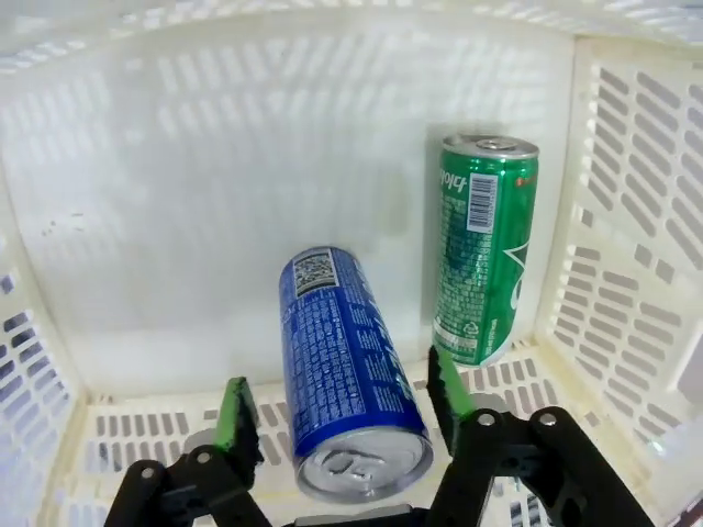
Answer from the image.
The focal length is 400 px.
[request] Would the green can at pixel (483, 247) have to move leftward in the picture to reach its centre?
[reply] yes
[request] Suppose the picture is mirrored left-to-right. Is the blue can at pixel (346, 373) then to the right or left of the green can at pixel (483, 247)?
[reply] right
